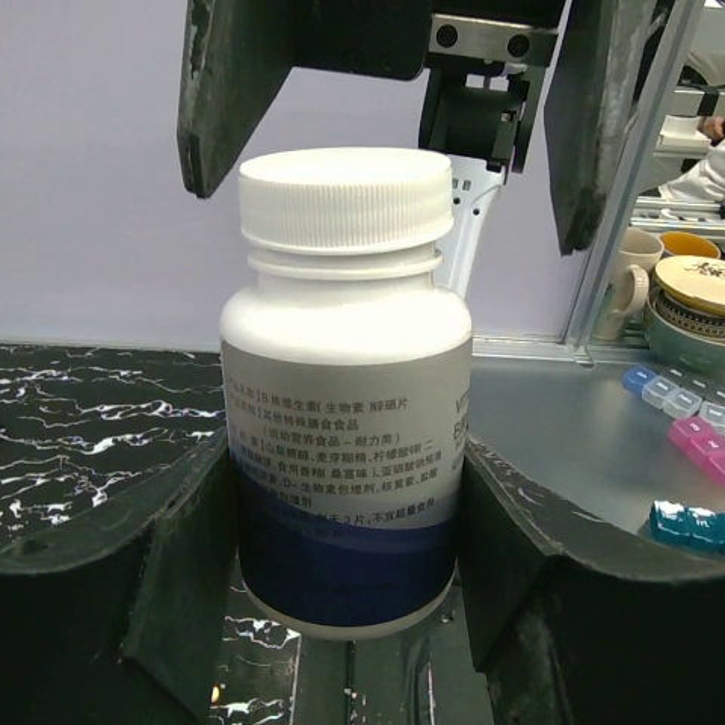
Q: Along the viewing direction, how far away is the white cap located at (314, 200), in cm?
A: 9.2 centimeters
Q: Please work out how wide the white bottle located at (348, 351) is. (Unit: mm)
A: 45 millimeters
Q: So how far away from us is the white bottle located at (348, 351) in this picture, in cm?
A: 9.6 centimeters
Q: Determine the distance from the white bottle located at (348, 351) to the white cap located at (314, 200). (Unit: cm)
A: 2.4 centimeters
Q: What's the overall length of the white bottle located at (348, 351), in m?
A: 0.096 meters
